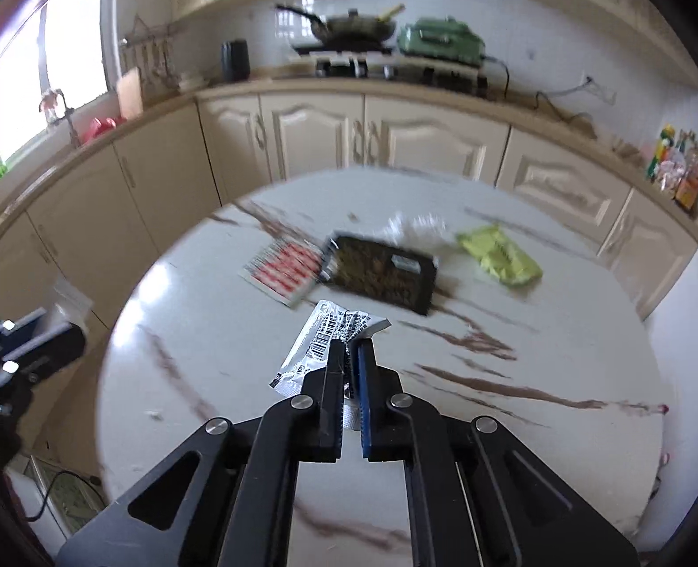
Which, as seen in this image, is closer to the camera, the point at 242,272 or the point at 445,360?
the point at 445,360

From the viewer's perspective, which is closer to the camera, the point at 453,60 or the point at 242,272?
the point at 242,272

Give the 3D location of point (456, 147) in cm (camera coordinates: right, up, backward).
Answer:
(28.6, 35.9, -62.0)

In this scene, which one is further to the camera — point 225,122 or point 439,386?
point 225,122

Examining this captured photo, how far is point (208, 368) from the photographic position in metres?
0.17

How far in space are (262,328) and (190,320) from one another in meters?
0.07

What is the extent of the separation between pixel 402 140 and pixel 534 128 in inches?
14.53

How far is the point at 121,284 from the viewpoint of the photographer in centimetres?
86.5

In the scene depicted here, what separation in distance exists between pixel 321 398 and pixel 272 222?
23.7 centimetres

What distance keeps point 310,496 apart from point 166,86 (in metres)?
1.88

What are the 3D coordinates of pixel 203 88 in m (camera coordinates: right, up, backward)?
(-0.748, 1.005, -0.997)

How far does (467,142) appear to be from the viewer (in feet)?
1.96

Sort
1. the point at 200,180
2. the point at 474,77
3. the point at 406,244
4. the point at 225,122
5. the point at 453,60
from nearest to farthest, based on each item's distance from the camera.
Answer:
the point at 406,244, the point at 453,60, the point at 474,77, the point at 225,122, the point at 200,180

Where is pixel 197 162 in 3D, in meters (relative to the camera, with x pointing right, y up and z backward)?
(-0.689, 0.549, -1.023)

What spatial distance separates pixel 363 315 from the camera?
14.6 cm

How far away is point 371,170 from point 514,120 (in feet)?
1.49

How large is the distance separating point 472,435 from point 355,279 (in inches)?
6.25

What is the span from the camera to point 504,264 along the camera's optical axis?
227mm

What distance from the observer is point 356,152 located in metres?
0.77

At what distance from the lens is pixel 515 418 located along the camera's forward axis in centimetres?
14.2

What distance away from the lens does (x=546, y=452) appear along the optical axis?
0.12m

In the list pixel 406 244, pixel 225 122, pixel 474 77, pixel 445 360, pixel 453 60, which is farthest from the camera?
pixel 225 122

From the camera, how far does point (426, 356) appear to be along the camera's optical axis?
7.03 inches
